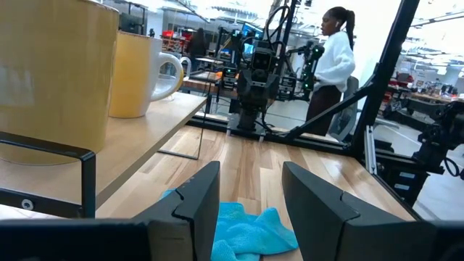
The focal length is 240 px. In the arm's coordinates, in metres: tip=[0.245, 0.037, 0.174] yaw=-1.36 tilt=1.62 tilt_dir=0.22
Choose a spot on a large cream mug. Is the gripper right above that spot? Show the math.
Large cream mug: at (141, 58)
Where the gripper would land: below the image
Gap right in the image ≈ -0.125 m
Gap up in the image ≈ 0.182 m
Image right, in the arm's axes = (cos(yaw), sin(yaw)) = (cos(-1.36), sin(-1.36)) = (0.209, -0.978)
Image up, in the arm's axes = (-sin(yaw), cos(yaw)) = (0.978, 0.209)
Move = gap right × image right + gap up × image up = -0.125 × (0.209, -0.978) + 0.182 × (0.978, 0.209) = (0.152, 0.160) m
Target = tip + move = (0.245, 0.037) + (0.152, 0.160) = (0.397, 0.197) m
Length of the move = √(0.152² + 0.160²) = 0.221 m
Lined up (within 0.02 m)? 0.221 ≥ 0.02, so no
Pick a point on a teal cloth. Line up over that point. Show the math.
Teal cloth: at (251, 235)
Where the gripper would land: below the image
Gap right in the image ≈ 0.042 m
Gap up in the image ≈ 0.157 m
Image right, in the arm's axes = (cos(yaw), sin(yaw)) = (cos(-1.36), sin(-1.36)) = (0.209, -0.978)
Image up, in the arm's axes = (-sin(yaw), cos(yaw)) = (0.978, 0.209)
Move = gap right × image right + gap up × image up = 0.042 × (0.209, -0.978) + 0.157 × (0.978, 0.209) = (0.162, -0.008) m
Target = tip + move = (0.245, 0.037) + (0.162, -0.008) = (0.407, 0.029) m
Length of the move = √(0.162² + (-0.008)²) = 0.162 m
Lined up before moving (within 0.02 m)? 0.162 ≥ 0.02, so no
